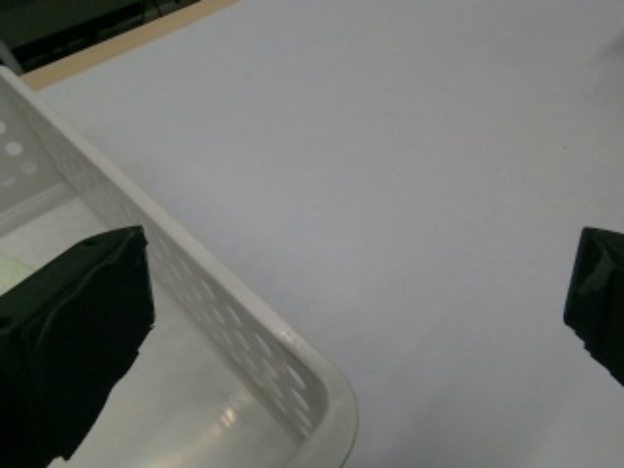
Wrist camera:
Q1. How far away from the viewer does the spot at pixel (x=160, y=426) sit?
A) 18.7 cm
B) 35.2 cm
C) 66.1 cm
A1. A) 18.7 cm

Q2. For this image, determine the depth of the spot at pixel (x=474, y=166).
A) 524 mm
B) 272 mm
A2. B) 272 mm

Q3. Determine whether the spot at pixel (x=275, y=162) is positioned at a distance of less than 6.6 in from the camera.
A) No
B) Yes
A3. A) No

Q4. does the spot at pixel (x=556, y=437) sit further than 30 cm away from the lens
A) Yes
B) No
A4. B) No

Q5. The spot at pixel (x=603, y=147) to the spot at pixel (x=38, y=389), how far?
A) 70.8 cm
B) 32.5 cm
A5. B) 32.5 cm

